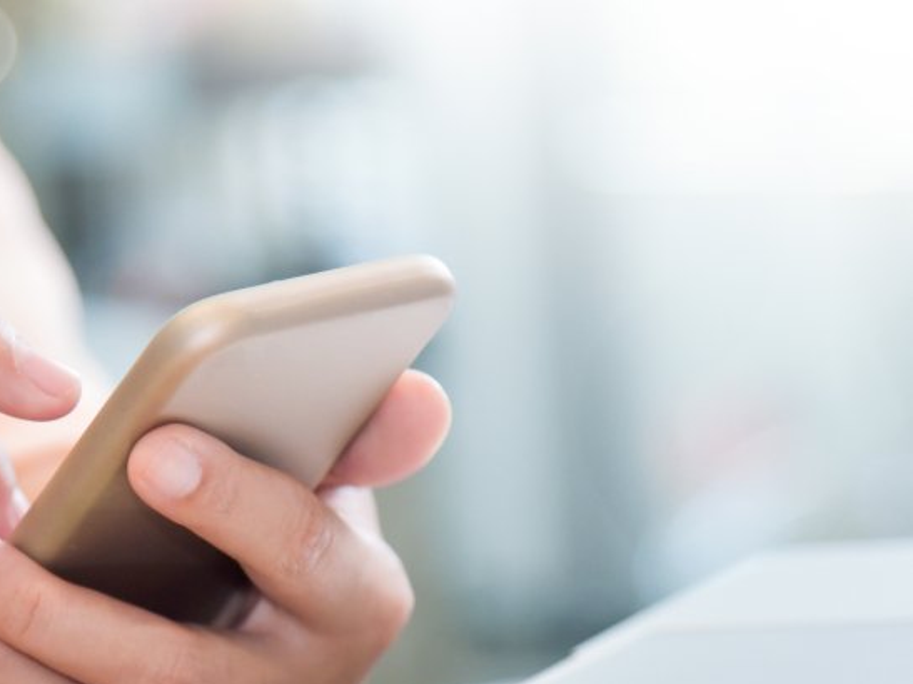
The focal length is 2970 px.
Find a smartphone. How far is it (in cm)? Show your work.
Position in the image: (246, 402)
Endpoints: (55, 573), (423, 256)
Apparent size = sqrt((423 - 55)^2 + (573 - 256)^2) = 486 px
True size ≈ 11.6 cm
Depth = focal length * true size / apparent size = 2970 * 11.6 / 486 = 70.9 cm
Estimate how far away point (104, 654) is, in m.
0.755
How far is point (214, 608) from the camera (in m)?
0.826
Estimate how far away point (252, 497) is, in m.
0.732
